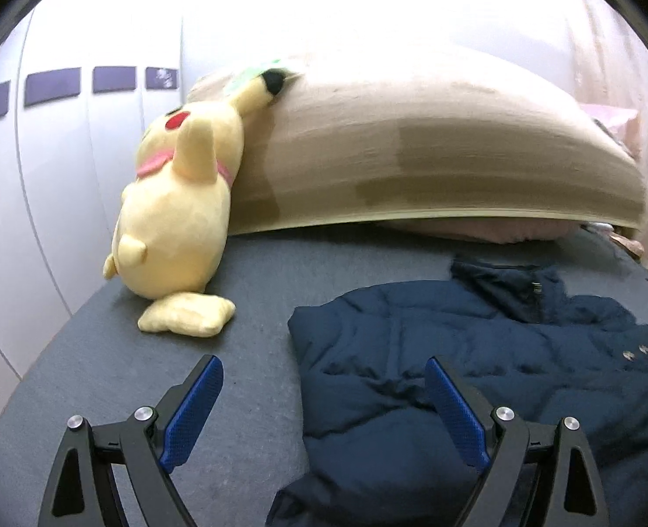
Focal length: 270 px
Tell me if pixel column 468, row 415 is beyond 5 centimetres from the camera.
yes

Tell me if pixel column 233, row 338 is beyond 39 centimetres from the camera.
no

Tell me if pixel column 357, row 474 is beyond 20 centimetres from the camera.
no

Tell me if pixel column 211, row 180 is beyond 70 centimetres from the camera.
no

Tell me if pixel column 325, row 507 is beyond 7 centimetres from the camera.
yes

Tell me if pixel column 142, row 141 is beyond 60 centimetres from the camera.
no

